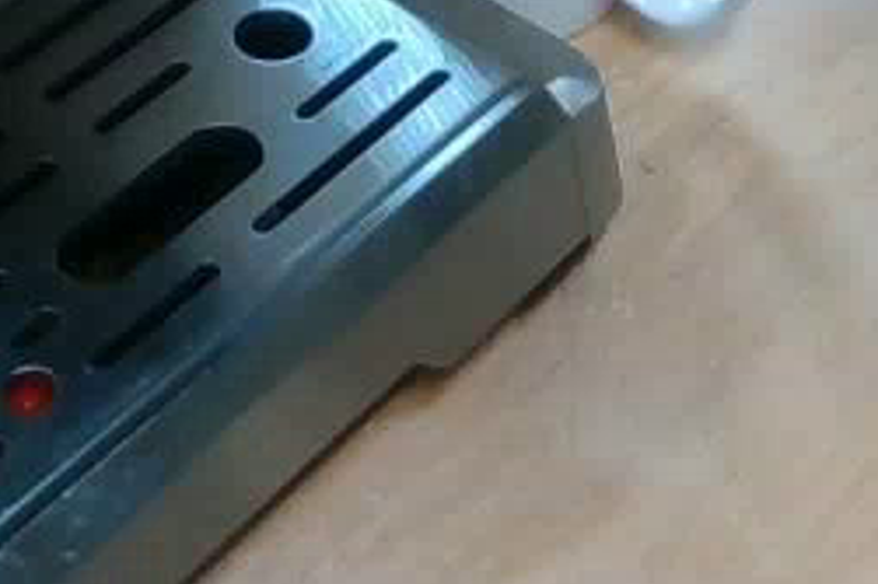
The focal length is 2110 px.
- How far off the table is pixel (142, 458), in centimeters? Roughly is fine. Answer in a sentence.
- Pixel (142, 458) is 5 cm above the table.
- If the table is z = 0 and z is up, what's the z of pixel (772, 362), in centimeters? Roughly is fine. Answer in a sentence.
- Pixel (772, 362) is 0 cm above the table.
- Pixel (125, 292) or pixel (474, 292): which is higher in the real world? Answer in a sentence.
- Of pixel (125, 292) and pixel (474, 292), pixel (125, 292) is higher.
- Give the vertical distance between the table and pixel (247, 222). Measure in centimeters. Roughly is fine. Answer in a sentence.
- Measured up from the table, pixel (247, 222) is at 6 cm.
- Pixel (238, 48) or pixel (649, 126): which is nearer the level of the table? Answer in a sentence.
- Of pixel (238, 48) and pixel (649, 126), pixel (649, 126) is lower.
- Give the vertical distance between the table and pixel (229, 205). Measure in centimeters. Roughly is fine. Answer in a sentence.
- Pixel (229, 205) is 6 cm above the table.
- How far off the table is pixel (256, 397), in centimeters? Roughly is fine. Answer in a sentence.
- Relative to the table, the height of pixel (256, 397) is 5 cm.
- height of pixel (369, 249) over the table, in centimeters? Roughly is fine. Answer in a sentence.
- Relative to the table, the height of pixel (369, 249) is 6 cm.
